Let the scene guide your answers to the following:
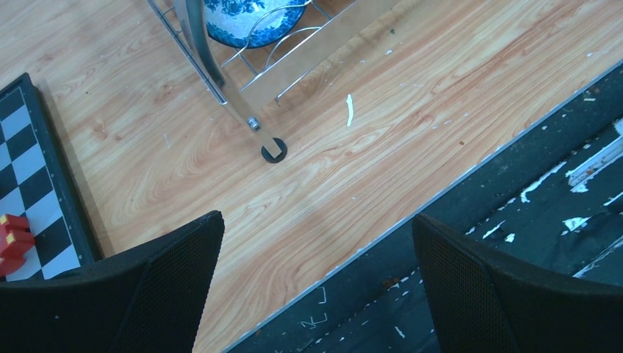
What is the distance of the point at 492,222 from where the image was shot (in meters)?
0.234

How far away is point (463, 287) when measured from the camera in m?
0.097

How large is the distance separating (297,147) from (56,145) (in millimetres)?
279

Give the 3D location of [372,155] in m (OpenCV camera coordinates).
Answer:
(0.048, -0.021, 0.274)

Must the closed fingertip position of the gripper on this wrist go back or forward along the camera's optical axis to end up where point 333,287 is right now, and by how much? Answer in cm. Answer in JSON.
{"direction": "forward", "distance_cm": 9.7}

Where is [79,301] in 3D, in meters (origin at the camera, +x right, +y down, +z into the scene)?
(-0.047, 0.024, 0.061)

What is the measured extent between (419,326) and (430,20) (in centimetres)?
27.6

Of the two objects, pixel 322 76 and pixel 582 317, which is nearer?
pixel 582 317

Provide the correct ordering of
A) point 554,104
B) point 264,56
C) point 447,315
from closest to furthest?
point 447,315, point 554,104, point 264,56

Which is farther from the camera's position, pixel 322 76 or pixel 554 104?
pixel 322 76

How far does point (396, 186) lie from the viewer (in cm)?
26.0

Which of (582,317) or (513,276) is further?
(513,276)

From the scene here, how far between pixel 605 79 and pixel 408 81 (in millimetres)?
153

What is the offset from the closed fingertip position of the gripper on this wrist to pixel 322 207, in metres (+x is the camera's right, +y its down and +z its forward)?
(0.005, 0.005, 0.119)

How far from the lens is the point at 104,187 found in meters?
0.332

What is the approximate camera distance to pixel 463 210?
0.800 ft

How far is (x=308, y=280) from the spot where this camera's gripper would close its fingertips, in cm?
11.9

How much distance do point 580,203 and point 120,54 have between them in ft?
1.657

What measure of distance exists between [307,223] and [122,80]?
0.301m

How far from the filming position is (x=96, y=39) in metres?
0.423

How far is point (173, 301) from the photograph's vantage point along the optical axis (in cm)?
10.1

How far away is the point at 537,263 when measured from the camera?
217mm

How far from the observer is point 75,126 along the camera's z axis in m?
0.375

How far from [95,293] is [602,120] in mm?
330

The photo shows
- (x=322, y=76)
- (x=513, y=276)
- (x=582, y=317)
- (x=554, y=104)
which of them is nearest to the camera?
(x=582, y=317)

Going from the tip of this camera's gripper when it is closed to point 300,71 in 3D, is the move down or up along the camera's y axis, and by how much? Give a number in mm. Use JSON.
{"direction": "up", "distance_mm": 105}

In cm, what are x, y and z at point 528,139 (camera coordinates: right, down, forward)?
(16.8, -3.2, 24.9)
